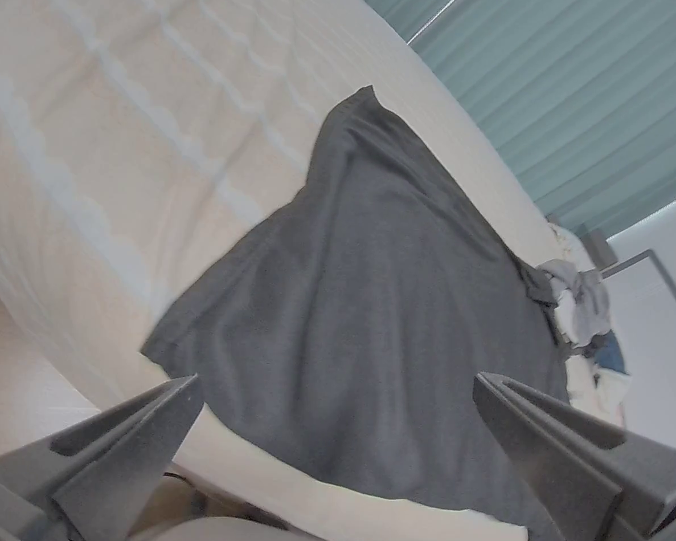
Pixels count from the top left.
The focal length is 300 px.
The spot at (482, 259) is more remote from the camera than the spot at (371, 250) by 6.5 inches.
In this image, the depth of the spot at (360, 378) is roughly 6.8 inches.
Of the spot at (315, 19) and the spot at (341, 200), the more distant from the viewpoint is the spot at (315, 19).
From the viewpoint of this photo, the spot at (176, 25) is 7.4 inches away.
